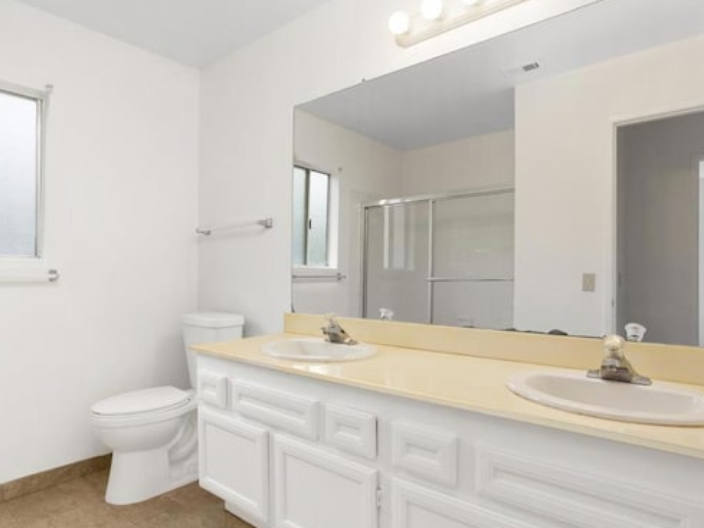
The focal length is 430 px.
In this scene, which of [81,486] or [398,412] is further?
[81,486]

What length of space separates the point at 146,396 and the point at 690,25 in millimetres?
2532

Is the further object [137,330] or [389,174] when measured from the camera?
[137,330]

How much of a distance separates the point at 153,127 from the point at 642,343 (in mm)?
2633

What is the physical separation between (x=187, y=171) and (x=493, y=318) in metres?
2.11

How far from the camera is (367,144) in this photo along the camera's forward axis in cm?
195

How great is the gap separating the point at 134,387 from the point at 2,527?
2.70 ft

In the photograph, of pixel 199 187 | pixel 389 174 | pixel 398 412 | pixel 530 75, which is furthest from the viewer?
pixel 199 187

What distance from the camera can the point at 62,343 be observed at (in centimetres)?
215

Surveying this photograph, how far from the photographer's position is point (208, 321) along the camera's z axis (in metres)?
2.27

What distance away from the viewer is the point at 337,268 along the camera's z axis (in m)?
2.06

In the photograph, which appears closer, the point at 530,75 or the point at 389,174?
the point at 530,75

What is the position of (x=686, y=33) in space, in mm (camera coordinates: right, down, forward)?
(939, -647, 1248)

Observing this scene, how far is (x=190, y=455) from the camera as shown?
2.19 metres

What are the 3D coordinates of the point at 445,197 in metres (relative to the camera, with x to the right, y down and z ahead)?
(0.37, -0.26, 1.72)

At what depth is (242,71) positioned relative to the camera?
2499mm

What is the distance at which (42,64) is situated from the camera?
2.13 metres

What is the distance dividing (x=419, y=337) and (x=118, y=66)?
7.31 feet

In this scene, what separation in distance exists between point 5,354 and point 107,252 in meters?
0.68

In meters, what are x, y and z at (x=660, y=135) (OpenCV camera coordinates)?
(0.89, -0.37, 1.27)

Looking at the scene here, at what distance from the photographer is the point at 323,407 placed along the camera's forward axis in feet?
4.26

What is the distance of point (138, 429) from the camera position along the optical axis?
188 centimetres

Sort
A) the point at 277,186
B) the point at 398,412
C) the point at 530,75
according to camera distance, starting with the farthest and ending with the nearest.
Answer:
1. the point at 277,186
2. the point at 530,75
3. the point at 398,412
